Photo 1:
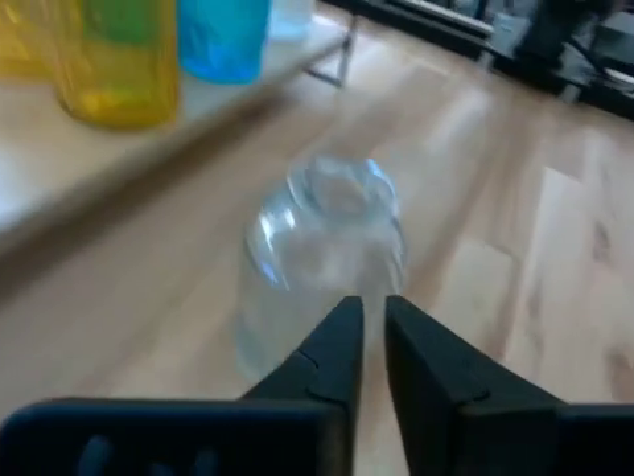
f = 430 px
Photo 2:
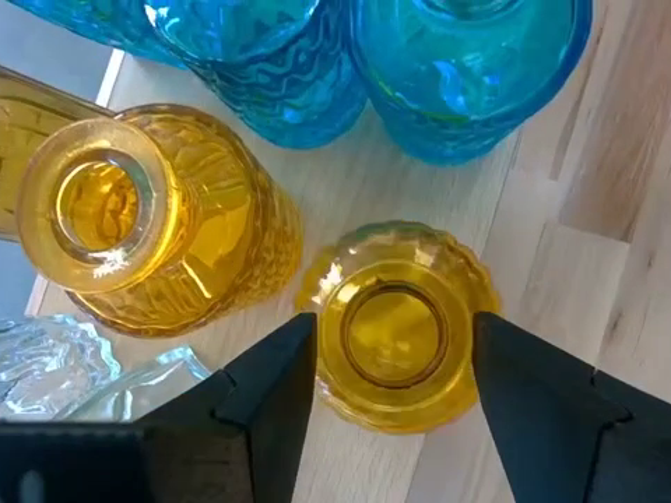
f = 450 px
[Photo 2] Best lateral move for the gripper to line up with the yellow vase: left.
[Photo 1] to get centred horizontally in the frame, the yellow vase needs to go right.
